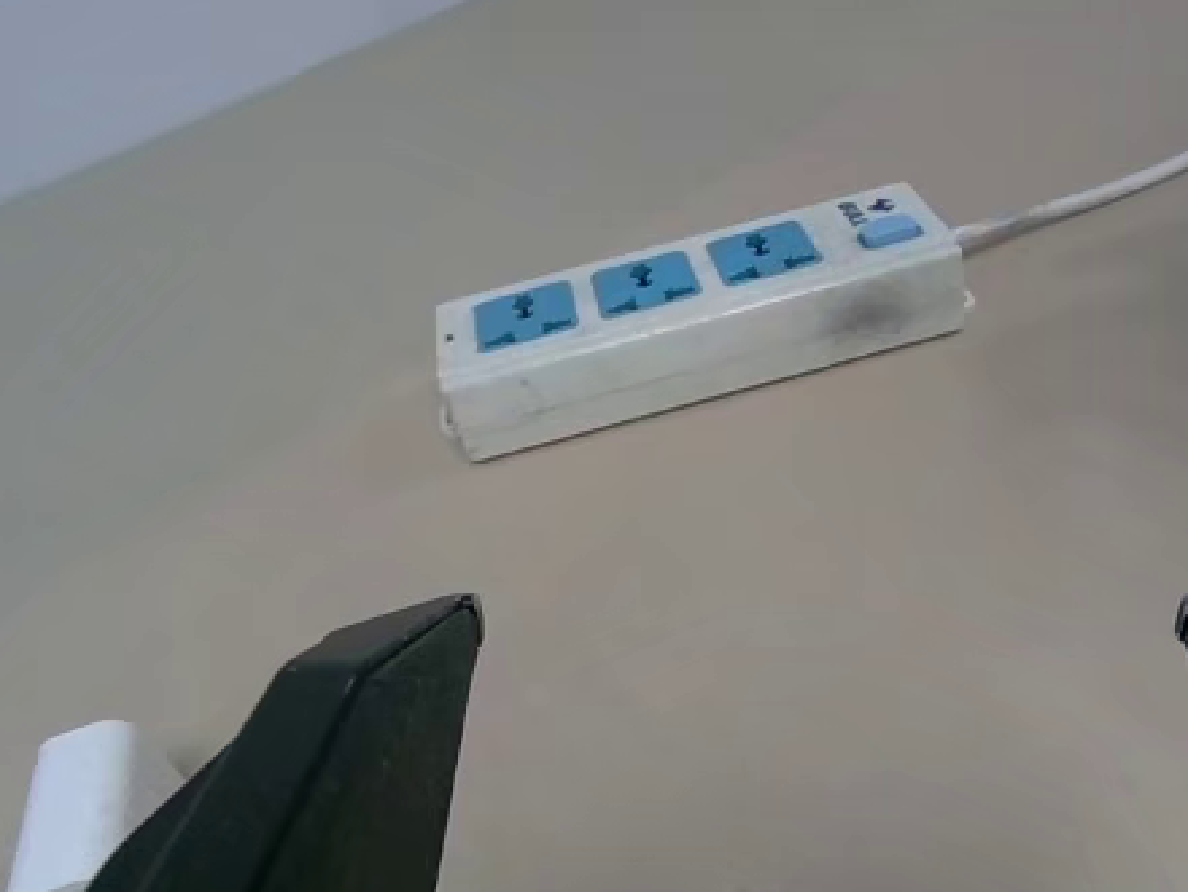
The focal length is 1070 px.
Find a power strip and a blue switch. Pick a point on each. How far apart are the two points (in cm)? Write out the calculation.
Power strip: at (664, 327), depth: about 31.6 cm
Blue switch: at (898, 227), depth: about 33.0 cm
Difference in the image plane: about 8.0 cm
Depth difference = 33.0 - 31.6 = 1.4 cm
Total distance = sqrt(difference in the image plane^2 + depth difference^2) = sqrt(8.0^2 + 1.4^2) = 8.1 cm
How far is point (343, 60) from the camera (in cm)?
62.2
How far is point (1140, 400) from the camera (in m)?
0.300
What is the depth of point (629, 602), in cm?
27.4
